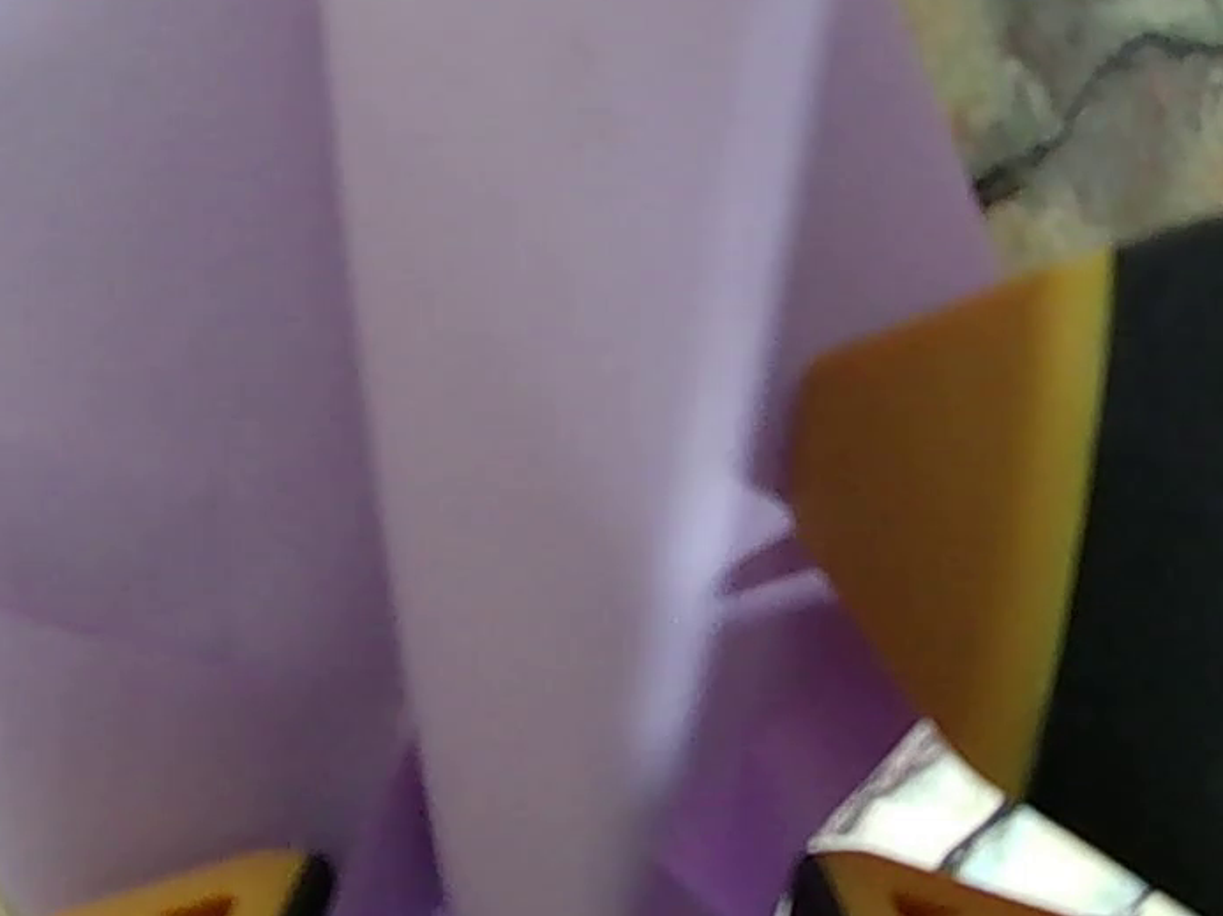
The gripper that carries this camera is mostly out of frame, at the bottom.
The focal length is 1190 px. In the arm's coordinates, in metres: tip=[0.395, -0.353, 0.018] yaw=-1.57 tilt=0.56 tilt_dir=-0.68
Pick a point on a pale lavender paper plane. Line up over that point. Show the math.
Pale lavender paper plane: pixel (327, 270)
Where the gripper would land: (469, 827)
Error right in the picture ≈ -0.012 m
Error up in the picture ≈ 0.049 m
Picture right, in the arm's axes = (cos(yaw), sin(yaw)) = (cos(-1.57), sin(-1.57)) = (0.001, -1.000)
Picture up, in the arm's axes = (-sin(yaw), cos(yaw)) = (1.000, 0.001)
Move = error right × picture right + error up × picture up = -0.012 × (0.001, -1.000) + 0.049 × (1.000, 0.001) = (0.049, 0.012) m
Goal = tip + move = (0.395, -0.353) + (0.049, 0.012) = (0.444, -0.341) m
Distance to move = √(0.049² + 0.012²) = 0.050 m
Already lined up (within 0.02 m)? 0.050 ≥ 0.02, so no
